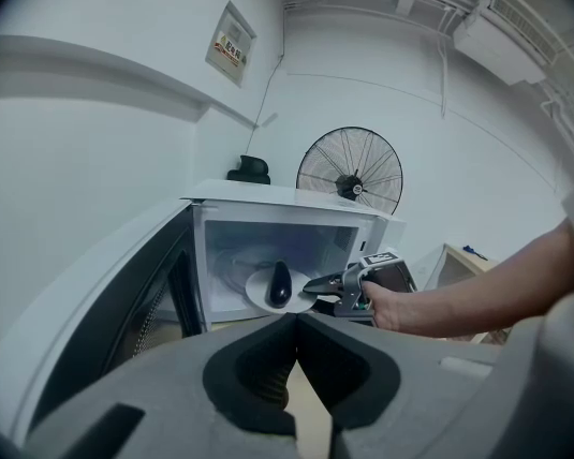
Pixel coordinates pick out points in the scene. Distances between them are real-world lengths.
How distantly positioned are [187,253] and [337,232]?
31.4 cm

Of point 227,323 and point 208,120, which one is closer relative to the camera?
point 227,323

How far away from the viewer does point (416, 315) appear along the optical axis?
0.148 metres

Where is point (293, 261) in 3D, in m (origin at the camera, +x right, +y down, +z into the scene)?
(0.019, 0.097, 0.490)

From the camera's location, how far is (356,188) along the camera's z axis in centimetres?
107.6

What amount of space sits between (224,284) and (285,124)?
1669mm

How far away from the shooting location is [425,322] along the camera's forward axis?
0.137 m

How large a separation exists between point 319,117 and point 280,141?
0.454 metres

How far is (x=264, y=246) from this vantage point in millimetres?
539

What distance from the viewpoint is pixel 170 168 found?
89.8 cm

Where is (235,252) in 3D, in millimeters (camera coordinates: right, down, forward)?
(-155, 69, 472)

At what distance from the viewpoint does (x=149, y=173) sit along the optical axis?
76.5 centimetres

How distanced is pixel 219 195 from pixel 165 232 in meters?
0.122

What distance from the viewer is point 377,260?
24.4 centimetres

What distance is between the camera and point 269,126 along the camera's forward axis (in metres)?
1.530

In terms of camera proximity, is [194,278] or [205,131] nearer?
[194,278]

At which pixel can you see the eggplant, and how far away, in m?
[281, 284], 0.300 m

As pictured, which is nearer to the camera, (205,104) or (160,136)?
(160,136)
